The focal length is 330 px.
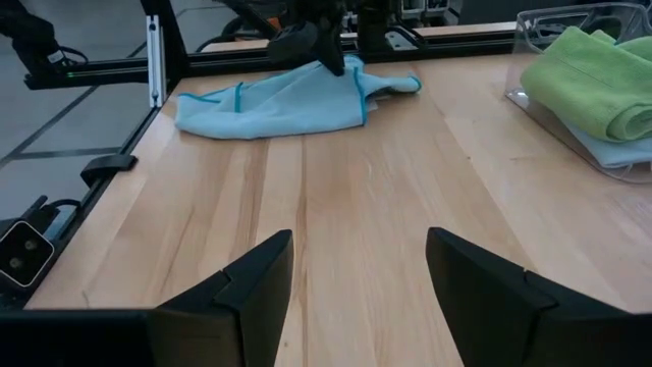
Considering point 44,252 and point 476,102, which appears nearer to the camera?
point 44,252

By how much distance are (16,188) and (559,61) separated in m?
2.395

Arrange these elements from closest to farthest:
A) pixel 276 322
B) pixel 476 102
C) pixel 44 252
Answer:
1. pixel 276 322
2. pixel 44 252
3. pixel 476 102

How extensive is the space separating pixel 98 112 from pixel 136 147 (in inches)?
96.40

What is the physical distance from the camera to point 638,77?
0.353m

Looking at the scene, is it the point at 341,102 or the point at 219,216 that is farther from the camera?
the point at 341,102

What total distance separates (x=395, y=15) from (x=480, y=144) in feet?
1.109

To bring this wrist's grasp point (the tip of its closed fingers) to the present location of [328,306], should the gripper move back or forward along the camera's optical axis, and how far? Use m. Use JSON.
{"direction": "forward", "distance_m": 0.143}

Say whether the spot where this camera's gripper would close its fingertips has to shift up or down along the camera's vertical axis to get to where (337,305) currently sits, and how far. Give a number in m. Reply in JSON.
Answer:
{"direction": "down", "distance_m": 0.073}

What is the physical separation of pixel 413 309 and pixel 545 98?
1.094 ft

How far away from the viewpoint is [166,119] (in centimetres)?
49.4

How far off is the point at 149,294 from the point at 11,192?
2130 millimetres

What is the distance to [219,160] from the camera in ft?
1.335

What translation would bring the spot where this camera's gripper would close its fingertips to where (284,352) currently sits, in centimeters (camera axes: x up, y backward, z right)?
(-9.8, -11.9, -4.1)

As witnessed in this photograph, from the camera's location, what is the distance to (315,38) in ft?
1.199

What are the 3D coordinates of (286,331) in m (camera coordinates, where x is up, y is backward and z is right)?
(-0.106, -0.239, -0.030)

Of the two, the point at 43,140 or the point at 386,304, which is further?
the point at 43,140

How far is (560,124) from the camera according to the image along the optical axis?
0.407 meters

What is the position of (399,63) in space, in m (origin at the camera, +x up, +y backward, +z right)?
(0.224, -0.606, 0.133)

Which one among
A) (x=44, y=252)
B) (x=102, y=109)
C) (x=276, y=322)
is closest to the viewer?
(x=276, y=322)

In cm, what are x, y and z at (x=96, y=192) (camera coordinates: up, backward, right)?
(-0.8, -37.5, -26.6)

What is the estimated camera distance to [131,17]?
3.387m

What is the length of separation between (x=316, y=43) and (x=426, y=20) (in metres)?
2.082

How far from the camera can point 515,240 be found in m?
0.290

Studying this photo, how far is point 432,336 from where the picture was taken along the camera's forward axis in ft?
0.756

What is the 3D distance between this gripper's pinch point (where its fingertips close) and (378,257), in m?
0.183

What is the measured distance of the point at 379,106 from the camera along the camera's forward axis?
1.599 feet
